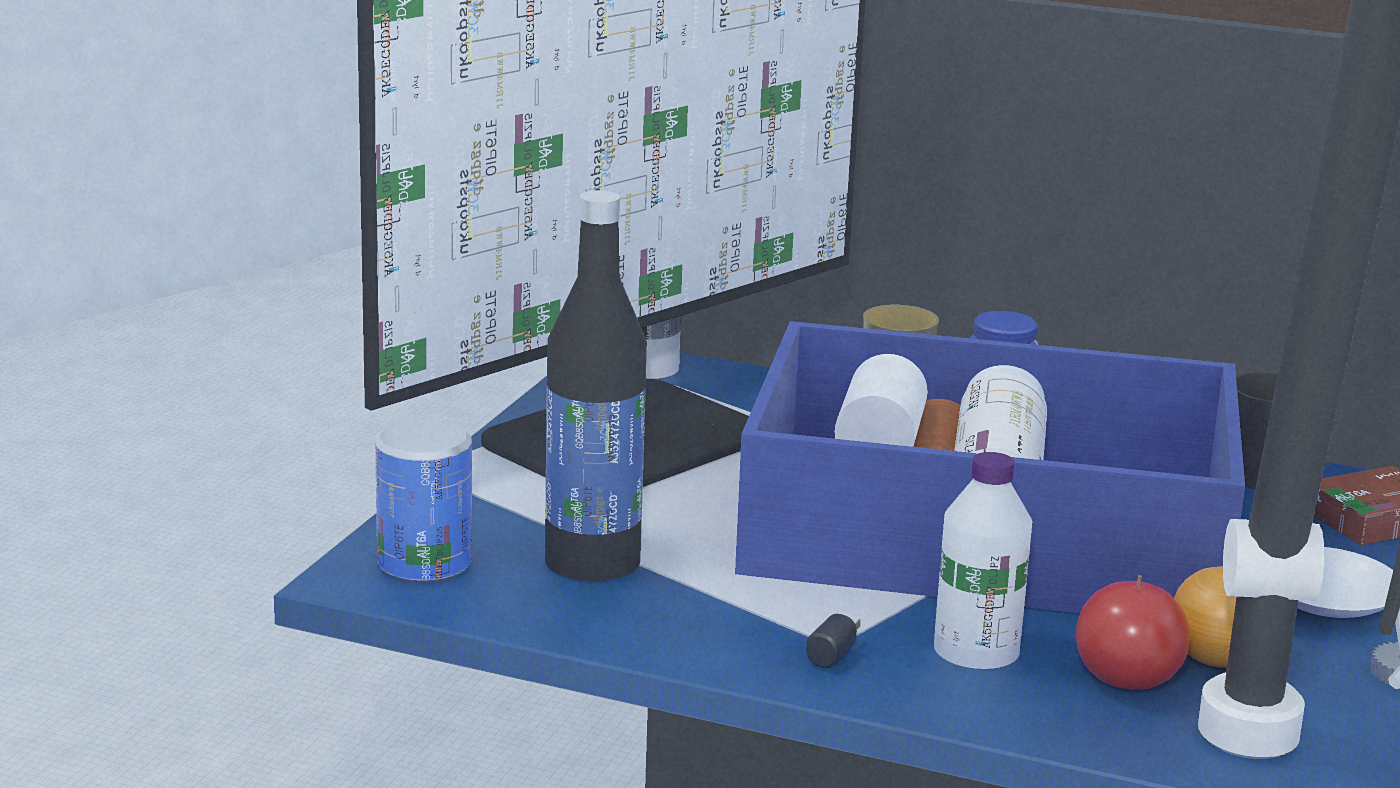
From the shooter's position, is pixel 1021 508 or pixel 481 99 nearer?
pixel 1021 508

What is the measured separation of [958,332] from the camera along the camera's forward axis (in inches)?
95.40

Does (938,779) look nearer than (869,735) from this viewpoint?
No

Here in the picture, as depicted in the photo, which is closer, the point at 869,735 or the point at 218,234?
the point at 869,735

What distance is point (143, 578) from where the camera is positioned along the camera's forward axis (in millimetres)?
3493

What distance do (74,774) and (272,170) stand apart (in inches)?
78.13

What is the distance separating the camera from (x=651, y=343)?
2224 mm

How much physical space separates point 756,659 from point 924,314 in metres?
0.50

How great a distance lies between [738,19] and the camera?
6.663 ft

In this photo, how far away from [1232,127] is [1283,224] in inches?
4.20

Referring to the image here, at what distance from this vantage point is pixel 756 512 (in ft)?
6.00

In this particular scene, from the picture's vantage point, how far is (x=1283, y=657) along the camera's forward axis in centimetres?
160.6

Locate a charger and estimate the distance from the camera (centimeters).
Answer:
[832,640], 170.3 centimeters

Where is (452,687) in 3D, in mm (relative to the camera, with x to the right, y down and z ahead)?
(-339, 402, 3222)

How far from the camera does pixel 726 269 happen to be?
6.938 feet

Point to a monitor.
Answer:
[565,120]

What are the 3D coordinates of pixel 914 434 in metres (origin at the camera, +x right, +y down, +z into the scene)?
(0.172, 0.033, 1.888)

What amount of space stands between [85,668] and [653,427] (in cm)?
143.6

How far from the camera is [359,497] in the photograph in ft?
12.42
